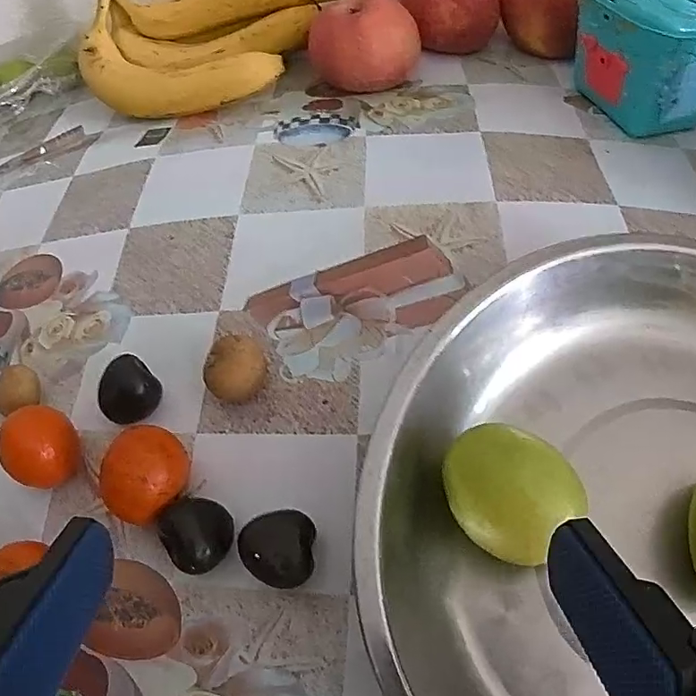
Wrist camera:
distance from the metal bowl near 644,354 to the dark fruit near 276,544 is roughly sixteen centimetres
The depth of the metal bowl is twenty centimetres.
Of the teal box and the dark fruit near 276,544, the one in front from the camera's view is the dark fruit.
